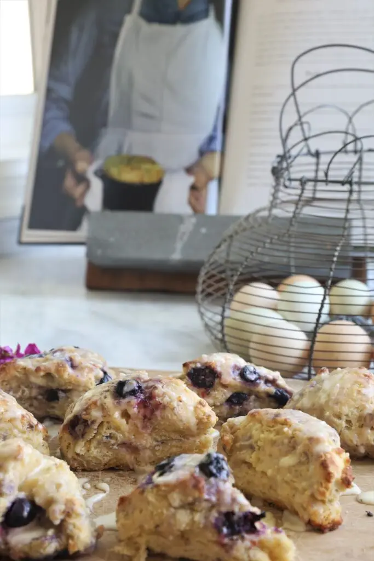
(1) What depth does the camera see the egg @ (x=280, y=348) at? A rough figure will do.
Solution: 755 mm
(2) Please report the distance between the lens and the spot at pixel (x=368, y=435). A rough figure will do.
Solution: 622 mm
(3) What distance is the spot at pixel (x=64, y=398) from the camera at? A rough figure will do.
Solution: 659 mm
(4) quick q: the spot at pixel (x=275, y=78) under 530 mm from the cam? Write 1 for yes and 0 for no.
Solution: 0
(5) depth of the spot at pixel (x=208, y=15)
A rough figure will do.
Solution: 1101 mm
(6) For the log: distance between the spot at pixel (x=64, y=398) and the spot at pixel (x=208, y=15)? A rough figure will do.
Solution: 588 mm
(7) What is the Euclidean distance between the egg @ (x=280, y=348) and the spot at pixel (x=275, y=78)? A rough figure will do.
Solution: 421 mm
